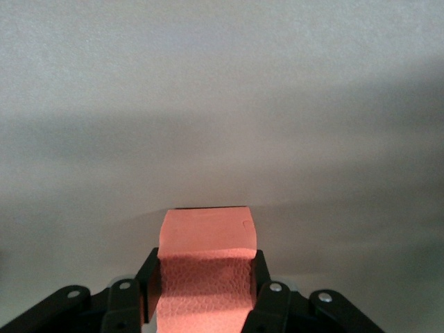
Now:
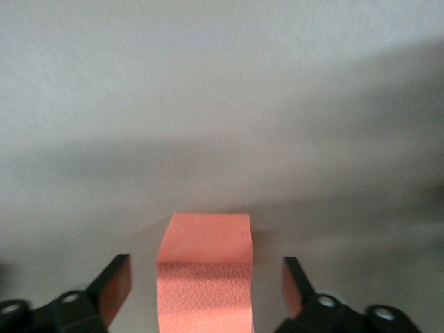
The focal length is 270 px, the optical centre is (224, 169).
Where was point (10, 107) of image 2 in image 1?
out of view
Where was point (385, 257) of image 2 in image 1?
[384, 265]
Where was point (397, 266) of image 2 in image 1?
[395, 274]
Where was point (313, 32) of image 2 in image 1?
[340, 28]
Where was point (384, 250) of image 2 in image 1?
[384, 258]
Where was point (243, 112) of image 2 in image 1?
[257, 108]
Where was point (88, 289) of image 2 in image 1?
on the gripper
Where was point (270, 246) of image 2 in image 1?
[271, 248]
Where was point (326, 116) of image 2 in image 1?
[343, 120]
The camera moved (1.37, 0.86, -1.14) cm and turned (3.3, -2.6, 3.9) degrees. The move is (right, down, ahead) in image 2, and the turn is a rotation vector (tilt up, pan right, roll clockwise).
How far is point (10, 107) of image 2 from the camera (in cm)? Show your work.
In image 1: out of view, so can't triangulate
Depth ≈ 19.2 cm
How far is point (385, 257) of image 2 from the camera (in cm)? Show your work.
In image 1: (384, 265)
Lens distortion: small
With the camera's turn undone = (384, 265) rotated by (-3.3, 2.6, -3.9) degrees = (412, 274)
Parallax in x = 412 - 385 = 27 px
Pixels from centre = 412 - 224 = 188 px
Depth = (focal length * move right - pixels from centre * move ahead) / parallax = (270 * 1.37 - 188 * (-1.14)) / 27 = (369.9 - (-214.32)) / 27 = 584.22 / 27 = 21.6 cm
